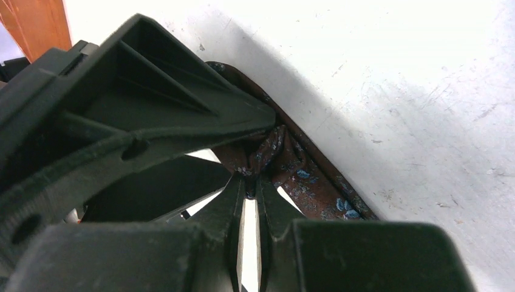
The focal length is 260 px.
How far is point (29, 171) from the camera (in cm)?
6.9
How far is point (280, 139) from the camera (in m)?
0.141
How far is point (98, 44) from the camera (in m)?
0.292
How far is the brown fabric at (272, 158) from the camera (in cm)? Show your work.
Actual span ≈ 3.9 cm
Endpoints: (249, 181), (302, 131)
Apparent span = sqrt((302 - 249)^2 + (181 - 131)^2) = 73 px
Depth = focal length * actual span / apparent span = 260 * 3.9 / 73 = 13.9 cm
